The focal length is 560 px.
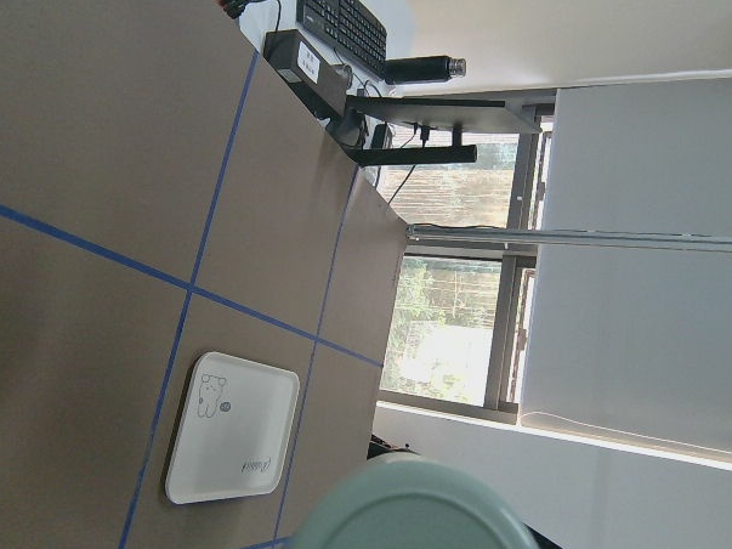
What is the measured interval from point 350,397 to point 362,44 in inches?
34.64

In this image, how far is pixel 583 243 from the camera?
1.446 meters

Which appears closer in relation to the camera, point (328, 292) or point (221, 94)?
point (221, 94)

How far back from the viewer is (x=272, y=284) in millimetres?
1003

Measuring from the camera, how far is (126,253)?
2.307 ft

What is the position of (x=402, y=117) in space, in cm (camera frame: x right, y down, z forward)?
(7.9, -34.0, 122.3)

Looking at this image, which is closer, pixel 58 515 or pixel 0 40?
pixel 0 40

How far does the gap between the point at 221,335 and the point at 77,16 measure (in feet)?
1.546

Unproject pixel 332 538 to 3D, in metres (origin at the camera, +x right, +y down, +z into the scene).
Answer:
(-0.011, 0.089, 0.189)

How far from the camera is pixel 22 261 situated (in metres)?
0.581

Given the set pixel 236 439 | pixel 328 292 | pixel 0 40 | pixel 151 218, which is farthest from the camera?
pixel 328 292

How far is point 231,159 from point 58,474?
0.489 m

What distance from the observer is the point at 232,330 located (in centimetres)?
90.8

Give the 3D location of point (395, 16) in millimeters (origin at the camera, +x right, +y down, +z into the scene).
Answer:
(85, -751, 1650)

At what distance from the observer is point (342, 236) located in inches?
48.84

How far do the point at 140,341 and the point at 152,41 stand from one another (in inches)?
15.06

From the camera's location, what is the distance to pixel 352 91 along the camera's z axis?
4.605ft

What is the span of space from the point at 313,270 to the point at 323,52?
52.2 centimetres

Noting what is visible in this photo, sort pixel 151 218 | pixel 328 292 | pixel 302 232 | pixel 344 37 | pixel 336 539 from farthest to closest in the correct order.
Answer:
pixel 344 37 → pixel 328 292 → pixel 302 232 → pixel 151 218 → pixel 336 539

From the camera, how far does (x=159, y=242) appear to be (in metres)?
0.752

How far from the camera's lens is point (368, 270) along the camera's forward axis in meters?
1.377

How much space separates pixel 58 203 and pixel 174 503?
1.506 feet

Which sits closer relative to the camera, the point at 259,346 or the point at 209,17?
the point at 209,17
